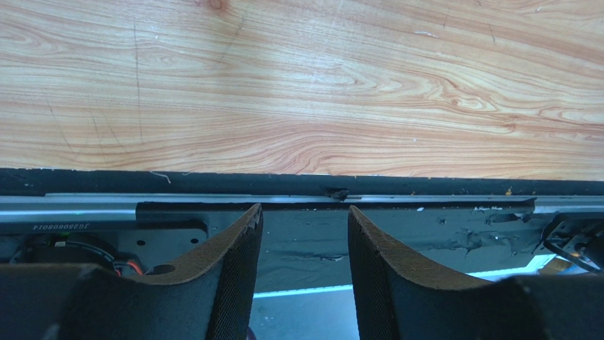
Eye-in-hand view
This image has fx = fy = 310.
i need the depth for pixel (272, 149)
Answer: 9.0 in.
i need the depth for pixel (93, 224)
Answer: 9.0 in.
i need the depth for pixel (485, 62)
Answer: 8.8 in.
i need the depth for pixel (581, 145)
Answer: 12.1 in.
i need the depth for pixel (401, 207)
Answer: 12.0 in.
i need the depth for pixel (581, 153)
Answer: 12.4 in.
